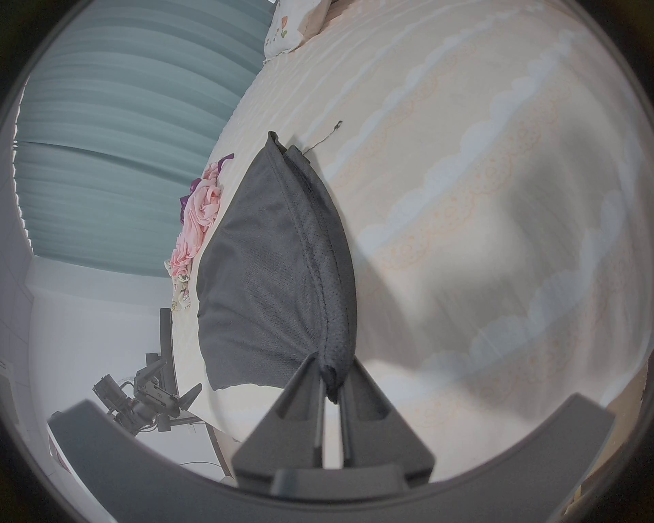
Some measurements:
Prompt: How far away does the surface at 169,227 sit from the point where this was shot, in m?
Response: 1.553

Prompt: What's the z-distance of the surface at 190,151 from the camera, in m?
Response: 1.097

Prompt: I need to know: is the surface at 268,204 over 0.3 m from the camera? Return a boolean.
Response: false

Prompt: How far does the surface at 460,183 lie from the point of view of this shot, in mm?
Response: 69

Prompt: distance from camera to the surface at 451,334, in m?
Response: 0.064

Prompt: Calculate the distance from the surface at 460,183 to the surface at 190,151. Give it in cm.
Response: 181.0

